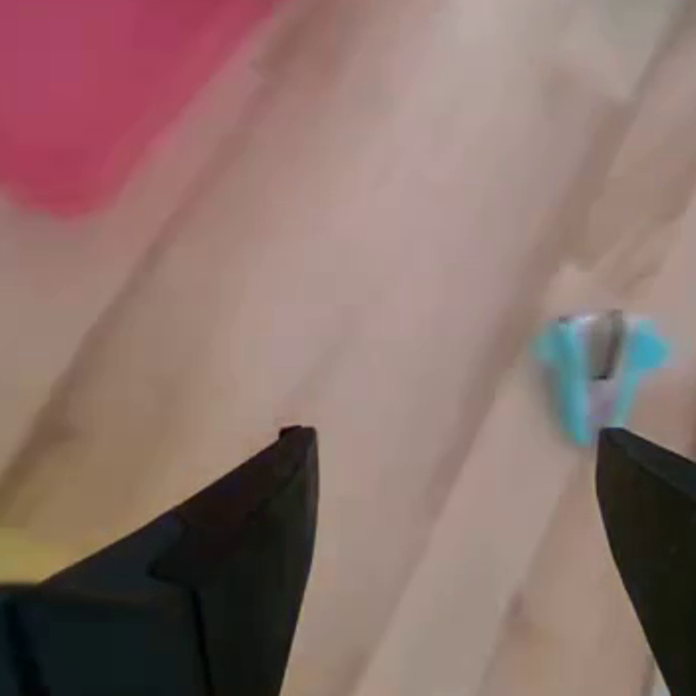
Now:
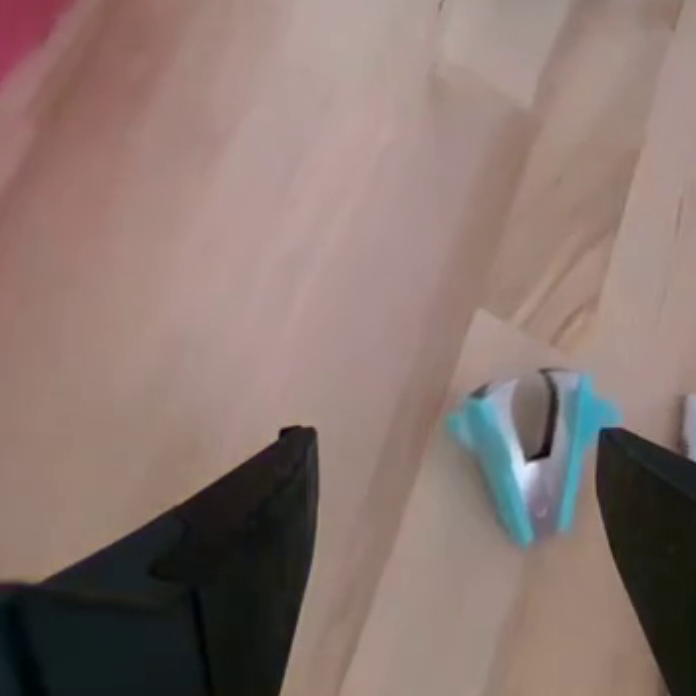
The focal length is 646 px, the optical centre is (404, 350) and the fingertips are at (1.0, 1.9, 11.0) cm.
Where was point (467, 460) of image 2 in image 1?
[544, 374]
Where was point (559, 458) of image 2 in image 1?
[616, 382]
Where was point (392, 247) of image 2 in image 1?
[506, 203]
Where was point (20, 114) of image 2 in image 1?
[252, 66]
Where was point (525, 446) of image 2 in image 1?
[591, 369]
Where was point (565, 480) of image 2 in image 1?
[619, 398]
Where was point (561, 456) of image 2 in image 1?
[618, 380]
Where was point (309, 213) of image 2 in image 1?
[448, 170]
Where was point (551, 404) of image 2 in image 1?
[615, 340]
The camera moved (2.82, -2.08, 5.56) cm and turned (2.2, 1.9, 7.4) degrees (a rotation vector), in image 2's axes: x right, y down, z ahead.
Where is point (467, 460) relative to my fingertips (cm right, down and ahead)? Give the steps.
Same point in image 1: (544, 374)
Lens distortion: small
With the camera's turn undone = (544, 374) rotated by (-2.2, -1.9, -7.4) degrees = (525, 382)
Disparity in y = 382 - 460 = -78 px
Pixels from centre = 382 - 350 = 32 px
Depth = (focal length * move down - pixels from centre * move ahead) / disparity = (646 * (-2.08) - 32 * 5.56) / (-78) = (-1343.68 - 177.92) / (-78) = -1521.6 / (-78) = 19.5 cm
Right of the camera = (x - centre x) * depth / focal length = (467 - 404) * 19.5 / 646 = 1.9 cm
Down from the camera = (y - centre y) * depth / focal length = (460 - 350) * 19.5 / 646 = 3.3 cm
Offset = (right, down, depth) - fingertips = (1.9, 3.3, 19.5) - (1.0, 1.9, 11.0) = (0.9, 1.4, 8.5) cm
Between the fingers? no
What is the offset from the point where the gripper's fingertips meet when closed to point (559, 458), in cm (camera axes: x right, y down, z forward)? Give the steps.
Same point in image 1: (616, 382)
Lens distortion: small
With the camera's turn undone = (616, 382) rotated by (-2.2, -1.9, -7.4) degrees = (597, 380)
Disparity in y = 380 - 458 = -78 px
Pixels from centre = 380 - 350 = 30 px
Depth = (focal length * move down - pixels from centre * move ahead) / disparity = (646 * (-2.08) - 30 * 5.56) / (-78) = (-1343.68 - 166.8) / (-78) = -1510.48 / (-78) = 19.4 cm
Right of the camera = (x - centre x) * depth / focal length = (559 - 404) * 19.4 / 646 = 4.7 cm
Down from the camera = (y - centre y) * depth / focal length = (458 - 350) * 19.4 / 646 = 3.2 cm
Offset = (right, down, depth) - fingertips = (4.7, 3.2, 19.4) - (1.0, 1.9, 11.0) = (3.7, 1.3, 8.4) cm
Between the fingers? no
